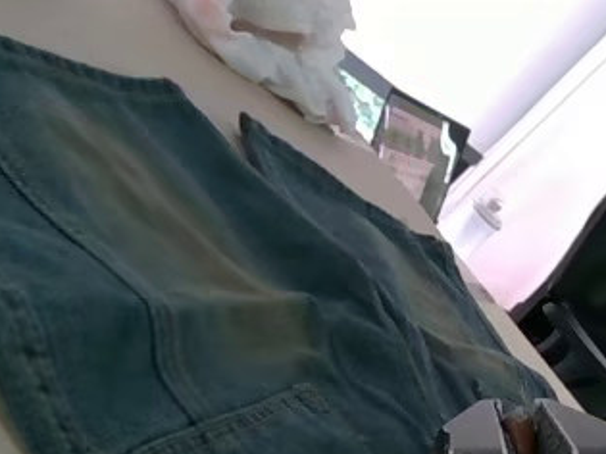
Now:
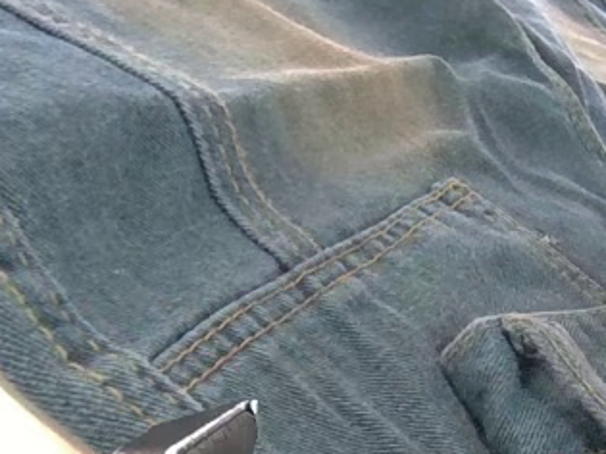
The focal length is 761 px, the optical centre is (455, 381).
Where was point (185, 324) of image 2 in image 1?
[133, 445]
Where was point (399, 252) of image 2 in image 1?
[263, 427]
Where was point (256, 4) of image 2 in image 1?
[198, 237]
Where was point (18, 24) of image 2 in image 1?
[52, 230]
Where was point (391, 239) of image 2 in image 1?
[260, 417]
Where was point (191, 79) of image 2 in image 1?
[155, 290]
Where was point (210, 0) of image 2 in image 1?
[169, 230]
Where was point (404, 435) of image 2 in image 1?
out of view
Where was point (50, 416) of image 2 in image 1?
out of view
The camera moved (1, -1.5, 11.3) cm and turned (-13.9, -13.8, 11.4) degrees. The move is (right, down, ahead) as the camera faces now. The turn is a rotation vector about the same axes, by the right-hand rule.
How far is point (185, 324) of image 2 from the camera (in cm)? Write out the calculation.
In image 1: (133, 445)
Lens distortion: small
Corrected for the turn = (133, 445) rotated by (13.9, 13.8, -11.4) degrees = (332, 303)
Shift in x = 332 - 185 = 147 px
Pixels from centre = 332 - 455 = -123 px
Depth = (focal length * move right - pixels from centre * move ahead) / shift = (761 * 1 - (-123) * 11.3) / 147 = (761 - (-1389.9)) / 147 = 2150.9 / 147 = 14.6 cm
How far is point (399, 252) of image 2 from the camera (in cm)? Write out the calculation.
In image 1: (263, 427)
Lens distortion: small
Corrected for the turn = (263, 427) rotated by (13.9, 13.8, -11.4) degrees = (443, 261)
Shift in x = 443 - 399 = 44 px
Pixels from centre = 443 - 455 = -12 px
Depth = (focal length * move right - pixels from centre * move ahead) / shift = (761 * 1 - (-12) * 11.3) / 44 = (761 - (-135.6)) / 44 = 896.6 / 44 = 20.4 cm
